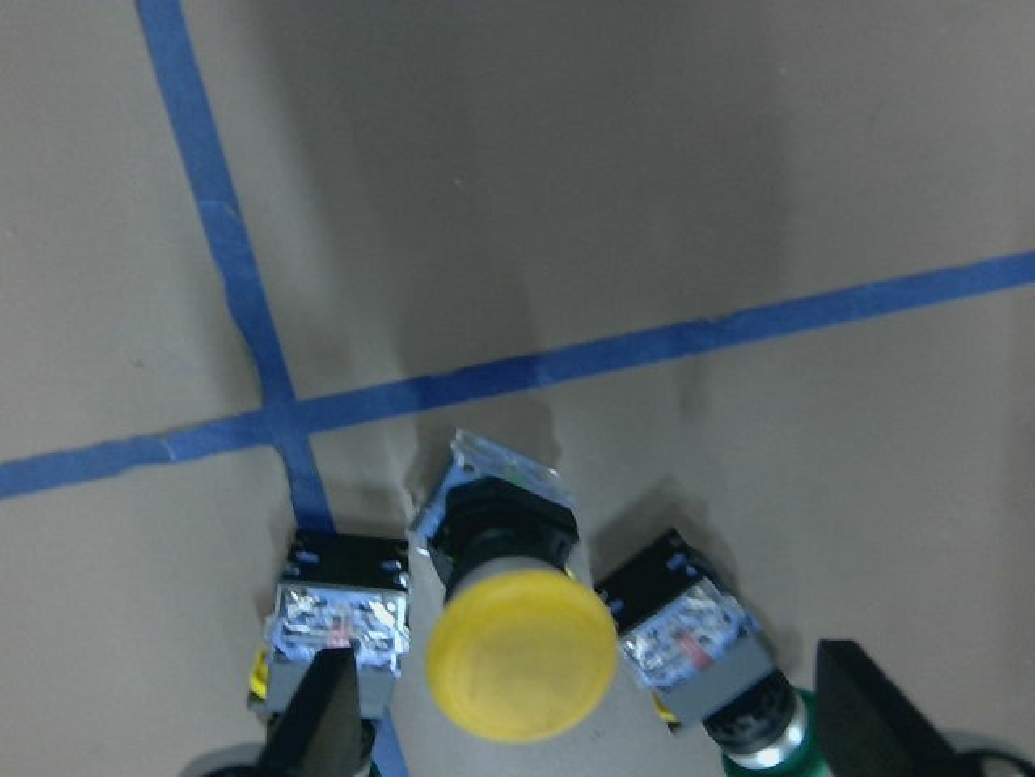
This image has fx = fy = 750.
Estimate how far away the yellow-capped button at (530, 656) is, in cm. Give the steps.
Actual size: about 3.7 cm
Endpoints: (427, 656), (615, 656)
Size in the image = 615 - 427 = 188 px
Depth = focal length * actual size / size in the image = 750 * 3.7 / 188 = 14.8 cm
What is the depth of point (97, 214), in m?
0.18
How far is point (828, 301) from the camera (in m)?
0.21
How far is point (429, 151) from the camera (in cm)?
18.6
